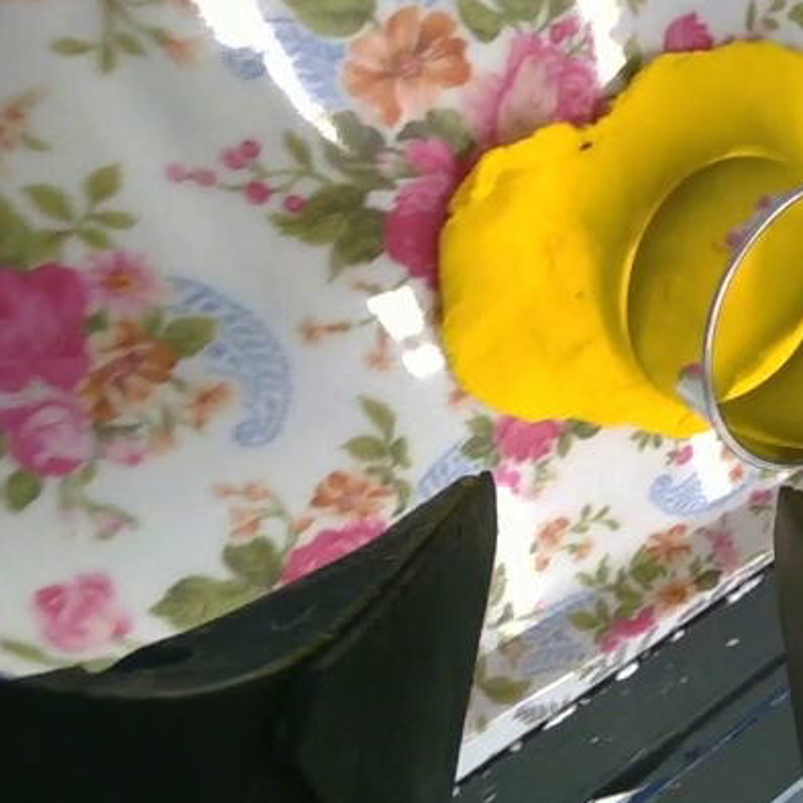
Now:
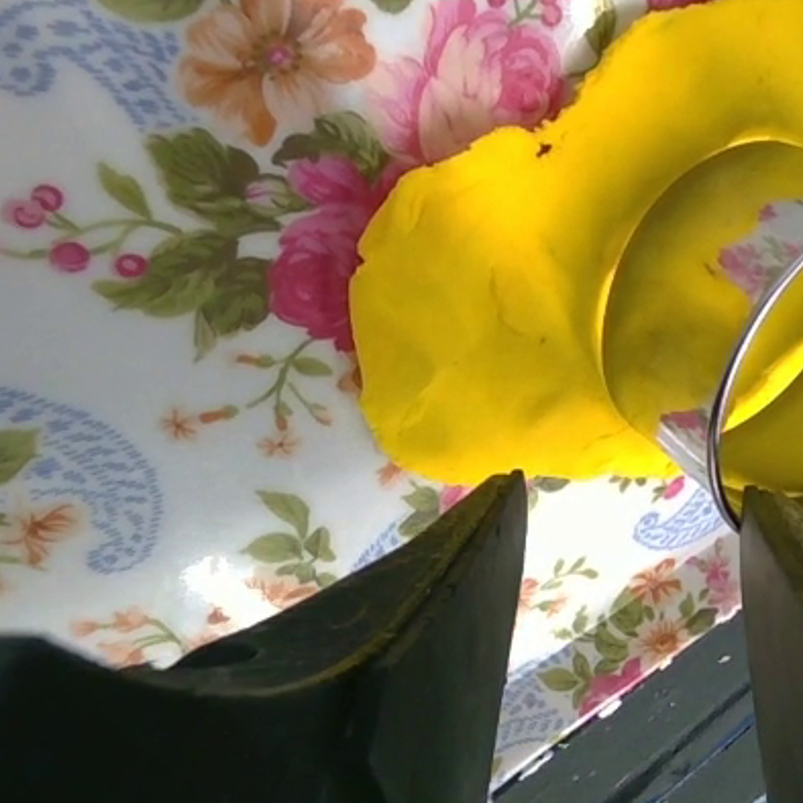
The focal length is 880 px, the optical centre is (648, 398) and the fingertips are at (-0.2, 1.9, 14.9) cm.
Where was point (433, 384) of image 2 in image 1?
[495, 323]
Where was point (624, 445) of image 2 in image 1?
[644, 396]
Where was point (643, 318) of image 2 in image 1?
[661, 285]
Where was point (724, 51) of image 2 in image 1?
[721, 86]
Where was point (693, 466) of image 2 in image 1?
[704, 412]
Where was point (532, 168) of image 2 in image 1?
[576, 159]
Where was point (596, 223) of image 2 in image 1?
[623, 206]
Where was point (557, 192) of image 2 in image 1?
[594, 180]
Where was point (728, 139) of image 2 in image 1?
[724, 151]
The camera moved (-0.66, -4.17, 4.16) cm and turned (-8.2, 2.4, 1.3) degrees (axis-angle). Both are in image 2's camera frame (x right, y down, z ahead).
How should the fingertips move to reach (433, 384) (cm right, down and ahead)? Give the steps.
In image 1: (495, 323)
Lens distortion: small
With the camera's turn undone = (495, 323) rotated by (8.2, -2.4, -1.3) degrees = (450, 197)
Shift in y = 197 - 384 = -187 px
Pixels from centre = 197 - 398 = -201 px
Depth = (focal length · move down - pixels from centre · move ahead) / shift = (880 · (-4.17) - (-201) · 4.16) / (-187) = (-3669.6 - (-836.16)) / (-187) = -2833.44 / (-187) = 15.2 cm
Right of the camera = (x - centre x) · depth / focal length = (433 - 648) · 15.2 / 880 = -3.7 cm
Down from the camera = (y - centre y) · depth / focal length = (384 - 398) · 15.2 / 880 = -0.2 cm
From the fingertips = (right, down, depth) - fingertips = (-3.7, -0.2, 15.2) - (-0.2, 1.9, 14.9) = (-3.5, -2.1, 0.3) cm
Between the fingers? no
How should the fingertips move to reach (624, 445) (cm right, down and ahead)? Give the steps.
In image 1: (644, 396)
Lens distortion: small
With the camera's turn undone = (644, 396) rotated by (8.2, -2.4, -1.3) degrees = (605, 270)
Shift in y = 270 - 445 = -175 px
Pixels from centre = 270 - 398 = -128 px
Depth = (focal length · move down - pixels from centre · move ahead) / shift = (880 · (-4.17) - (-128) · 4.16) / (-175) = (-3669.6 - (-532.48)) / (-175) = -3137.12 / (-175) = 17.9 cm
Right of the camera = (x - centre x) · depth / focal length = (624 - 648) · 17.9 / 880 = -0.5 cm
Down from the camera = (y - centre y) · depth / focal length = (445 - 398) · 17.9 / 880 = 1.0 cm
From the fingertips = (right, down, depth) - fingertips = (-0.5, 1.0, 17.9) - (-0.2, 1.9, 14.9) = (-0.3, -0.9, 3.0) cm
Between the fingers? no
